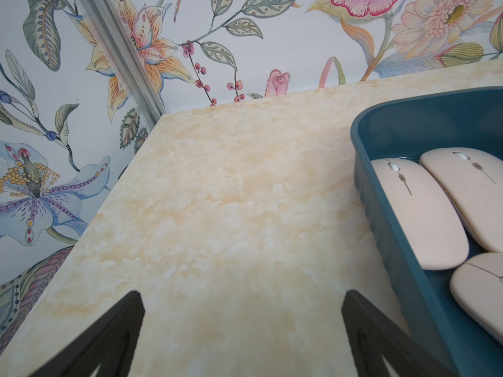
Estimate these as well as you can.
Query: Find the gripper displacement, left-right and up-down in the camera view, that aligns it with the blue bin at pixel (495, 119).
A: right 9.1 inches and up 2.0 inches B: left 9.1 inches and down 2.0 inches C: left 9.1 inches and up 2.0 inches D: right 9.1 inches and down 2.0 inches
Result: A
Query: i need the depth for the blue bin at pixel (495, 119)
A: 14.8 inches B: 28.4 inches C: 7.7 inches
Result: C
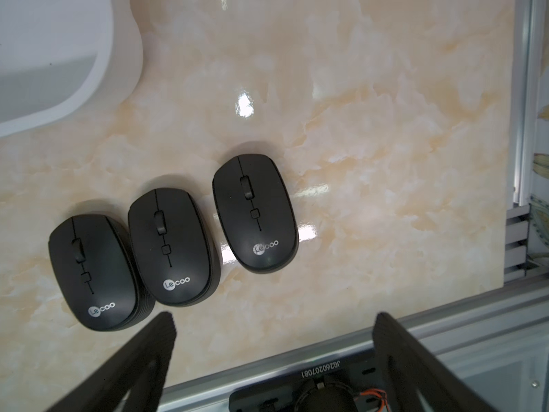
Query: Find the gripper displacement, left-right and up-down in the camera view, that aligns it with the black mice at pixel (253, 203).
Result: Left 0.7 inches and up 0.2 inches
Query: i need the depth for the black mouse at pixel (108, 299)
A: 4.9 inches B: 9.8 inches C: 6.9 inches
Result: C
